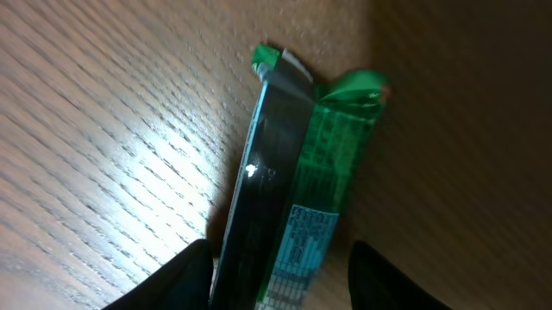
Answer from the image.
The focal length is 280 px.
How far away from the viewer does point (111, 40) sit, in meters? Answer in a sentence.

The z-distance from the camera to point (111, 40) is 0.083 meters.

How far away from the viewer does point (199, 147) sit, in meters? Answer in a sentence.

The z-distance from the camera to point (199, 147) is 0.090 meters.

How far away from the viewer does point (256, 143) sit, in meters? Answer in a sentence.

The z-distance from the camera to point (256, 143) is 0.074 meters.

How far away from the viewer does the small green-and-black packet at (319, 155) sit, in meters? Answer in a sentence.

The z-distance from the camera to the small green-and-black packet at (319, 155) is 0.074 meters.

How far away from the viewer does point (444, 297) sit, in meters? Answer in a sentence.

The z-distance from the camera to point (444, 297) is 0.104 meters.

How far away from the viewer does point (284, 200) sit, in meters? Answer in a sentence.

The z-distance from the camera to point (284, 200) is 0.076 meters.

